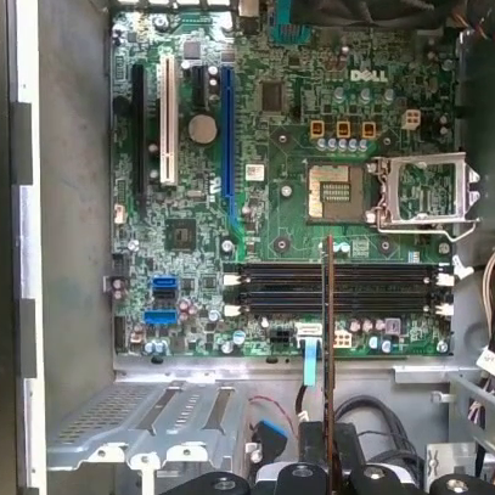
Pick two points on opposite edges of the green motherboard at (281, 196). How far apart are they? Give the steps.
Physical size ≈ 22.5 cm
Opposite edges: (279, 354), (284, 39)
Size in the image = √((284 - 279)² + (354 - 39)²) = 315 px
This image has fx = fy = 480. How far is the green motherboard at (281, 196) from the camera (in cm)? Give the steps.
Distance from the camera = focal length × physical size / size in the image = 480 × 22.5 / 315 = 34.3 cm
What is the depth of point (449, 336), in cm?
35.6
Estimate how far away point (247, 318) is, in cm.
34.7
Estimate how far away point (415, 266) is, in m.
0.35
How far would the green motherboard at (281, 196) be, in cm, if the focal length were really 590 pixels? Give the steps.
Distance from the camera = focal length × physical size / size in the image = 590 × 22.5 / 315 = 42.1 cm
